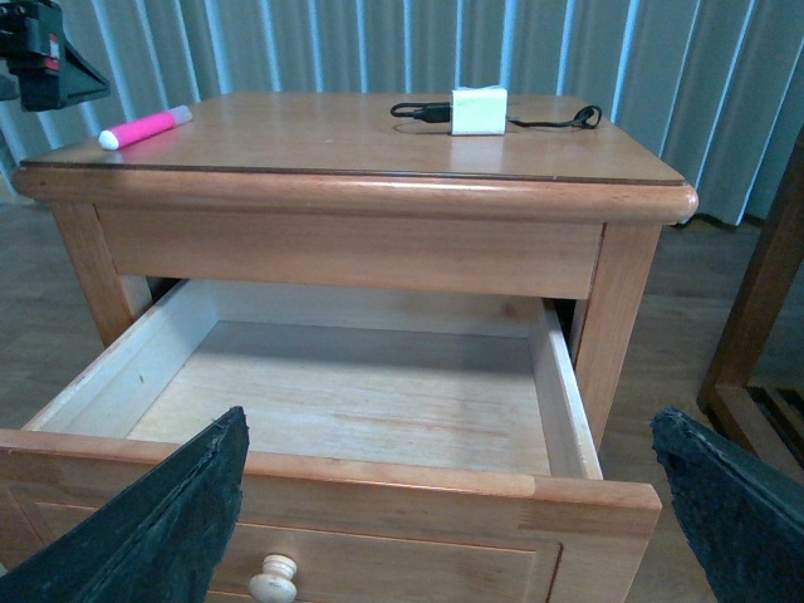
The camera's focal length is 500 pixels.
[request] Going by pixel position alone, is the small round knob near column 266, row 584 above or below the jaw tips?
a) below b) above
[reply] a
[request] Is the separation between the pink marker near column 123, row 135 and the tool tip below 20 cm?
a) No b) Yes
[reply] a
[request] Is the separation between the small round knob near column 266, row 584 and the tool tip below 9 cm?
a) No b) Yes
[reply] a
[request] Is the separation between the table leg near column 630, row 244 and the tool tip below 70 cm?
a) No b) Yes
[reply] b
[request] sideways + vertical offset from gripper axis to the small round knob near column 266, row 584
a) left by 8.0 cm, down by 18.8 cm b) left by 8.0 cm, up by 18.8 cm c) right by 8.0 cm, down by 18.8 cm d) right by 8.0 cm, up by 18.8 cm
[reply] a
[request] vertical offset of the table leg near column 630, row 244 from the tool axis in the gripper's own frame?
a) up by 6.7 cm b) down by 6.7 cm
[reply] b
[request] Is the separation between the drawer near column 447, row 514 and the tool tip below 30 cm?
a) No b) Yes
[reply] b
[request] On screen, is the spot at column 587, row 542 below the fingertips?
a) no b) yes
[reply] b
